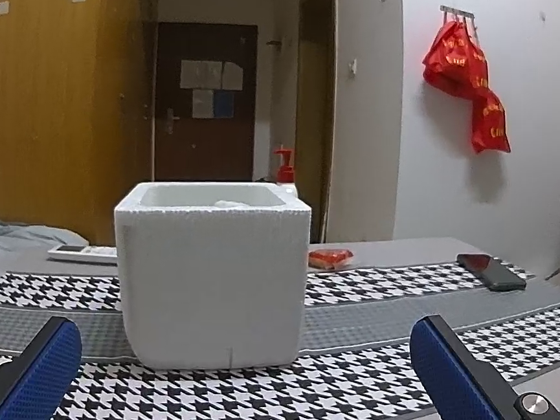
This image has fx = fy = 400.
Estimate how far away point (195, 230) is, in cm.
33.9
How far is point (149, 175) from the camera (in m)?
3.873
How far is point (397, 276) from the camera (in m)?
0.634
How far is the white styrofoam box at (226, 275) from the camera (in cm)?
36.3
